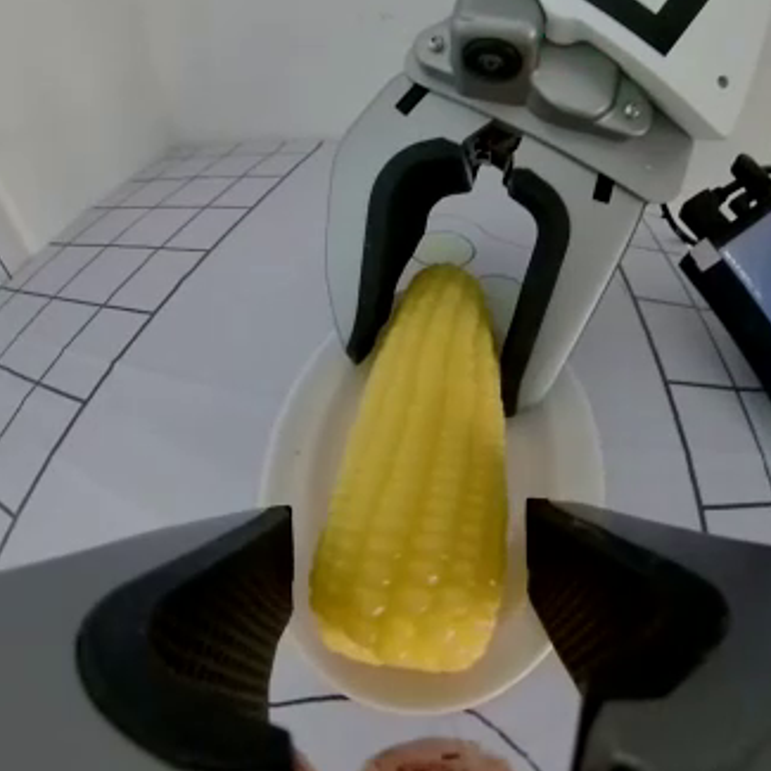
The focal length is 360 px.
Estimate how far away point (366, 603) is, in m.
0.061
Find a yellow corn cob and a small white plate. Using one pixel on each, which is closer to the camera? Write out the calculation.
Yellow corn cob: pixel (406, 580), depth ≈ 6.4 cm
Small white plate: pixel (553, 440), depth ≈ 13.6 cm
Comparison: 6.4 < 13.6
Closer: yellow corn cob
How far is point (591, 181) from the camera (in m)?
0.105
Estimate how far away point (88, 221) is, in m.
0.289
